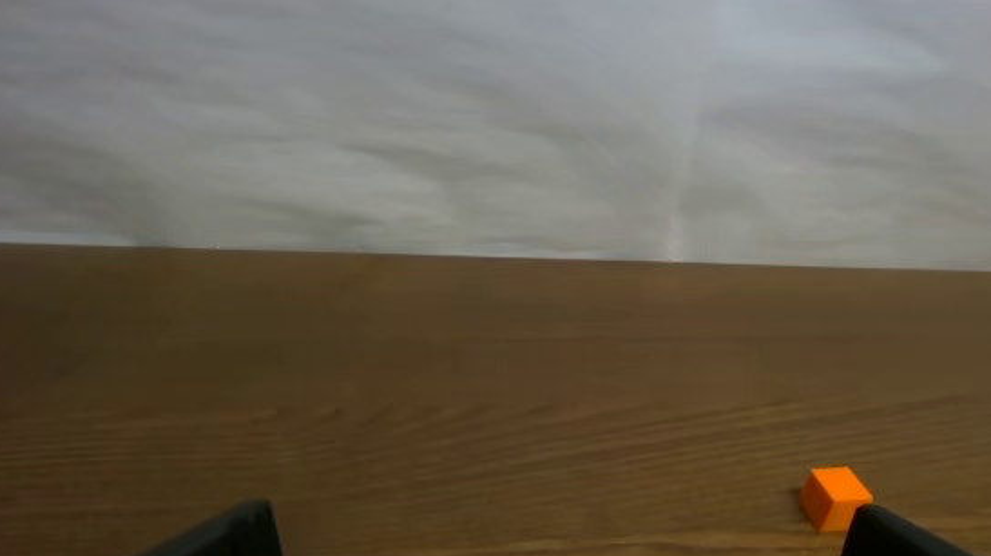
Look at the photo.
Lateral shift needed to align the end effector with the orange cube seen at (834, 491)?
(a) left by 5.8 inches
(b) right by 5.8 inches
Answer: (b)
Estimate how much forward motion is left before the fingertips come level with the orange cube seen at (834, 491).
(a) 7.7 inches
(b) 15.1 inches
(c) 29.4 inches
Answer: (a)
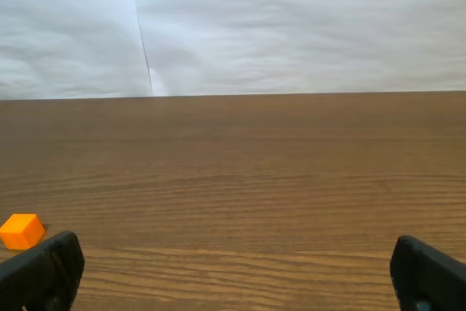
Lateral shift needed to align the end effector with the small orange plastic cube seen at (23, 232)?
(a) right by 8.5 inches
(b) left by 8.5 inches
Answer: (b)
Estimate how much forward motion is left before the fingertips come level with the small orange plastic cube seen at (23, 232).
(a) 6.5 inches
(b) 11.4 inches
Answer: (a)
